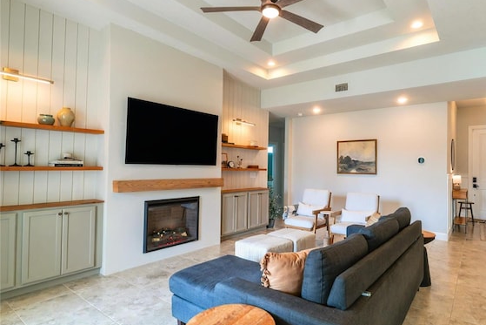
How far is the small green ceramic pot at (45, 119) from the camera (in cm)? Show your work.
Opposite edges: (37, 118), (55, 120)
Actual span ~ 19.7 cm
Apparent span = sqrt((55 - 37)**2 + (120 - 118)**2) = 18 px
Focal length ~ 280 px
Distance from the camera = focal length * actual span / apparent span = 280 * 19.7 / 18 = 306.4 cm
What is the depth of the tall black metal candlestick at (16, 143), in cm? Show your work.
Opposite edges: (15, 137), (15, 166)
Actual span ~ 30.4 cm
Apparent span = 166 - 137 = 29 px
Distance from the camera = focal length * actual span / apparent span = 280 * 30.4 / 29 = 293.5 cm
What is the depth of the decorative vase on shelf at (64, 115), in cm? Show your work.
Opposite edges: (65, 106), (65, 126)
Actual span ~ 22.8 cm
Apparent span = 126 - 106 = 20 px
Distance from the camera = focal length * actual span / apparent span = 280 * 22.8 / 20 = 319.2 cm
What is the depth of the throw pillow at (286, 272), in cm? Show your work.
Opposite edges: (261, 284), (312, 248)
Actual span ~ 38.3 cm
Apparent span = sqrt((312 - 261)**2 + (284 - 248)**2) = 62 px
Distance from the camera = focal length * actual span / apparent span = 280 * 38.3 / 62 = 173.0 cm
